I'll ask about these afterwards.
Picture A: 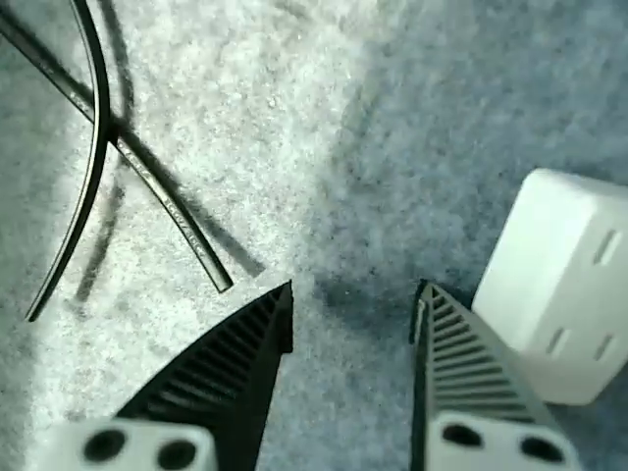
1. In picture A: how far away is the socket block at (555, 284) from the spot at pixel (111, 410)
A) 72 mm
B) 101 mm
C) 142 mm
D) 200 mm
C) 142 mm
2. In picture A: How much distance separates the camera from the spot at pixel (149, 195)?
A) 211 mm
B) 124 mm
B) 124 mm
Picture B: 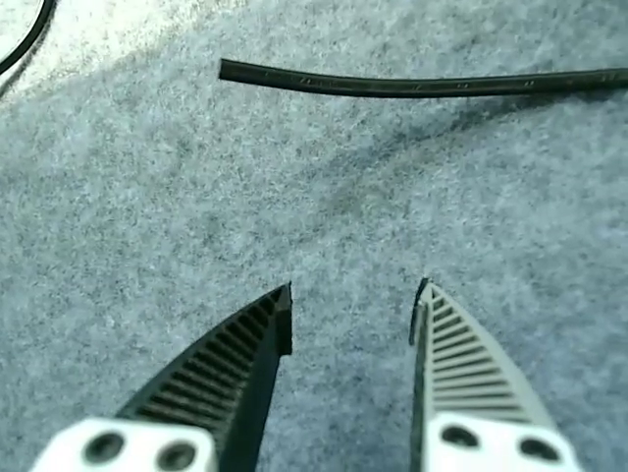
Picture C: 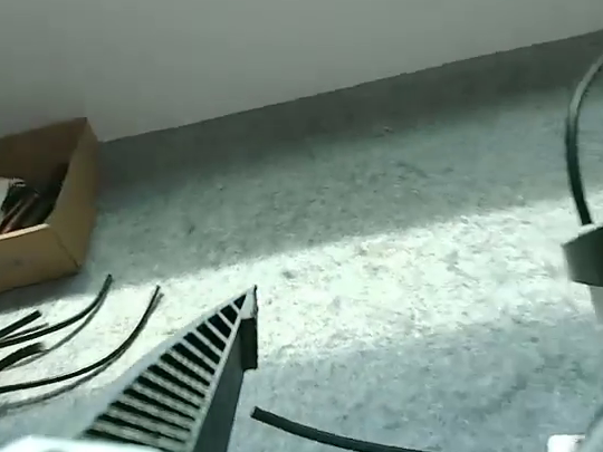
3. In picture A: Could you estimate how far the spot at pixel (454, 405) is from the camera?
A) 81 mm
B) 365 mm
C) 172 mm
A) 81 mm
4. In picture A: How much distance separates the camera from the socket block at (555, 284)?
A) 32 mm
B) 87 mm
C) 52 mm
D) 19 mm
B) 87 mm
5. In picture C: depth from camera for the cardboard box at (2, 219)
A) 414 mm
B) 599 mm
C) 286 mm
A) 414 mm
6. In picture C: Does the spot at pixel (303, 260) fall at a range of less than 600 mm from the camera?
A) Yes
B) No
A) Yes
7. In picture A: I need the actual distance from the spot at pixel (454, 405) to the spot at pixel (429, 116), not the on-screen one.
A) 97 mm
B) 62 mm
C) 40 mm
B) 62 mm
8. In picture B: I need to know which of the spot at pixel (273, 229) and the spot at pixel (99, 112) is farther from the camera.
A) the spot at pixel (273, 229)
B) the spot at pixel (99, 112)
B) the spot at pixel (99, 112)
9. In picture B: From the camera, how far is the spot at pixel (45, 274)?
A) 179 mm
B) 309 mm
A) 179 mm
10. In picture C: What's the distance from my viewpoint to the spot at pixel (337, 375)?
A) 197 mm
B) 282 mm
B) 282 mm
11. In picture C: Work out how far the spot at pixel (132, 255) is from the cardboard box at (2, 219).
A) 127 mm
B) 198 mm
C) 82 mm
A) 127 mm
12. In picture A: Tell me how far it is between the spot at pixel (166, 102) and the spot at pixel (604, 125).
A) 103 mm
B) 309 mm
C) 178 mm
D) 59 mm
A) 103 mm
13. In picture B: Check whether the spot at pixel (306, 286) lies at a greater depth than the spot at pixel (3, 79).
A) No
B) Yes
A) No
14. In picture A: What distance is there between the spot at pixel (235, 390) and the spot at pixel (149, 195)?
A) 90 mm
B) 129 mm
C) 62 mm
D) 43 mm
C) 62 mm
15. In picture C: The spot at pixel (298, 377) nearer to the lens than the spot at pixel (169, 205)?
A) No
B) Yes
B) Yes
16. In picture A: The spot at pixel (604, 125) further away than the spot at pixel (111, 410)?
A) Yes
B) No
B) No
